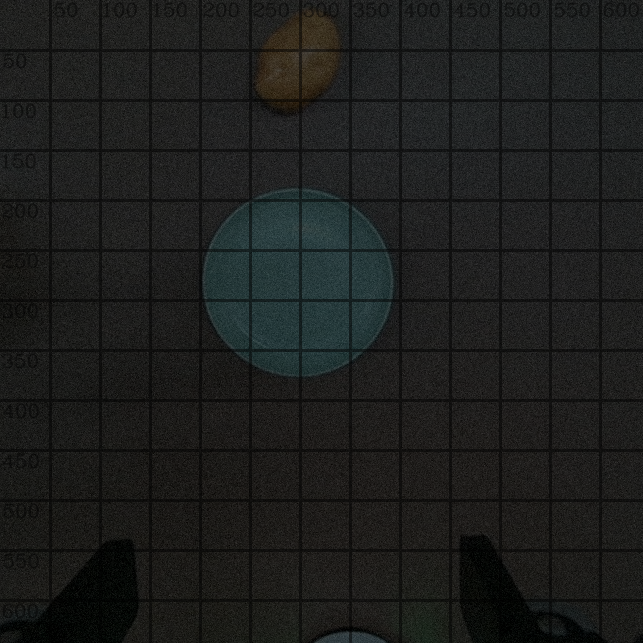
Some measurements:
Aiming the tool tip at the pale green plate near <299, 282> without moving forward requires 33mm left and 61mm up.
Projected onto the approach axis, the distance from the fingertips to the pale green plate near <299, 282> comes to 439mm.
